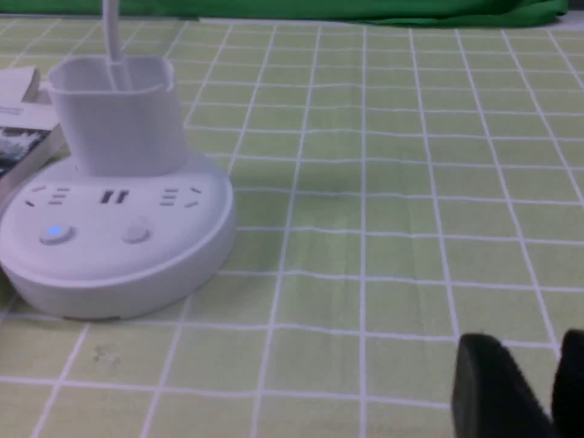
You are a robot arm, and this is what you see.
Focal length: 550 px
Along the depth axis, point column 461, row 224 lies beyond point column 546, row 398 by 9.9cm.
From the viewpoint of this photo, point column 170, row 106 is 32.6cm away.
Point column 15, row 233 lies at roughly 30.6cm from the camera.
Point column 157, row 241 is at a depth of 29.7cm.
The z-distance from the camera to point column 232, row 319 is 29.5cm.
